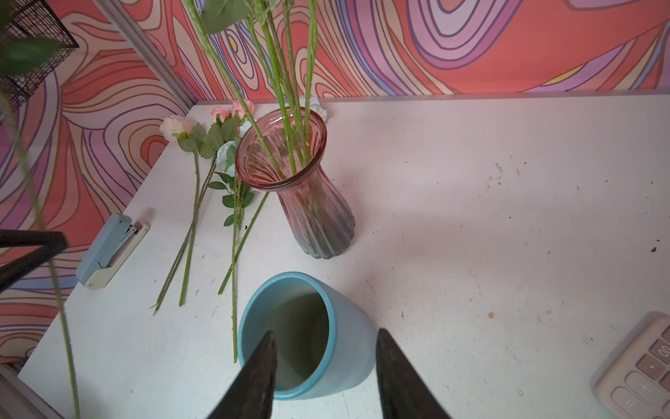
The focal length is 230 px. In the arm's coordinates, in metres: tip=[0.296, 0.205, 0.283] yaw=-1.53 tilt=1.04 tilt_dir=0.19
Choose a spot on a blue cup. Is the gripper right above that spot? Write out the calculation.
Blue cup: at (331, 335)
Spot straight below the gripper: (355, 353)
Error right in the picture ≈ -0.010 m
Error up in the picture ≈ 0.007 m
Picture right, in the arm's axes = (cos(yaw), sin(yaw)) = (cos(-1.53), sin(-1.53)) = (0.041, -0.999)
Picture up, in the arm's axes = (-sin(yaw), cos(yaw)) = (0.999, 0.041)
Move = error right * picture right + error up * picture up = -0.010 * (0.041, -0.999) + 0.007 * (0.999, 0.041) = (0.007, 0.010) m
Goal = tip + move = (0.296, 0.205) + (0.007, 0.010) = (0.303, 0.215) m
Length of the move = sqrt(0.007^2 + 0.010^2) = 0.012 m
Lined up (within 0.02 m)? 0.012 < 0.02, so yes
